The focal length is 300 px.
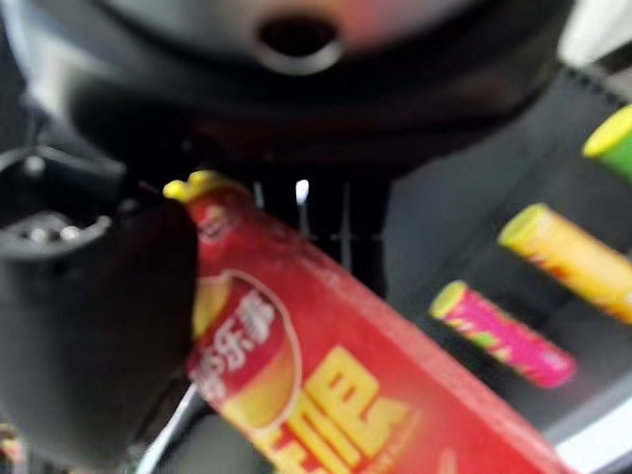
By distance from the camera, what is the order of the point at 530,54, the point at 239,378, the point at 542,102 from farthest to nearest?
the point at 542,102, the point at 239,378, the point at 530,54

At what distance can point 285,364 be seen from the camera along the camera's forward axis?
71 millimetres

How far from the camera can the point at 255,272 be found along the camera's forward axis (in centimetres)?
7.5

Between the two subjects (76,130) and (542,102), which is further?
(542,102)

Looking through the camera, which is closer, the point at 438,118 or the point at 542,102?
the point at 438,118

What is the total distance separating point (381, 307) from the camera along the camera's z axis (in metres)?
0.082

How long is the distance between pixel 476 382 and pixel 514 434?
14 millimetres

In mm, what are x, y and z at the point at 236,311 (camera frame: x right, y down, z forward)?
(-20, 16, 74)

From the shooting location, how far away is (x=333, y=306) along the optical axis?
7.4 centimetres

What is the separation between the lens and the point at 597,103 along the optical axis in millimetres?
480

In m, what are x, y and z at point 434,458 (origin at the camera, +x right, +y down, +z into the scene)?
(0.027, 0.048, 0.067)

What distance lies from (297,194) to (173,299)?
7.0 cm

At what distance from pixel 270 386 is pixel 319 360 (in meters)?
0.013

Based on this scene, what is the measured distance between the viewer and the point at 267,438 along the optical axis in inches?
2.82

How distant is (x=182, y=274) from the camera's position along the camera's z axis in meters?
0.066

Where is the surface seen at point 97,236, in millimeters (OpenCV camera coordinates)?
(-36, -2, 49)

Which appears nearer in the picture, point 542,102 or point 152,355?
point 152,355

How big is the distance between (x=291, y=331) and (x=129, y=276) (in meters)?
0.036

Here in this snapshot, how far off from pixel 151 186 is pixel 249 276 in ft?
0.097

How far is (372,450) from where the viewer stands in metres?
0.068

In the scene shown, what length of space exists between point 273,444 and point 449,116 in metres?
0.082

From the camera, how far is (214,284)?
7.5 cm

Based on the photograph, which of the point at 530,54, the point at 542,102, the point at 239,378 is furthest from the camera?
the point at 542,102
